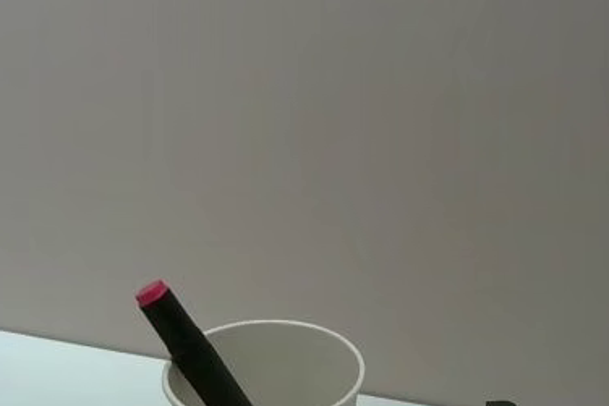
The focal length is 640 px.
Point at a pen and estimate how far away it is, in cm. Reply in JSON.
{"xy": [195, 355], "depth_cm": 28.2}
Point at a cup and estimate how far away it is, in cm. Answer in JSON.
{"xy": [298, 371], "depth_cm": 32.2}
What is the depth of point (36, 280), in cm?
51.5
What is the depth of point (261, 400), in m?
0.329
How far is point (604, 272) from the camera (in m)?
0.397
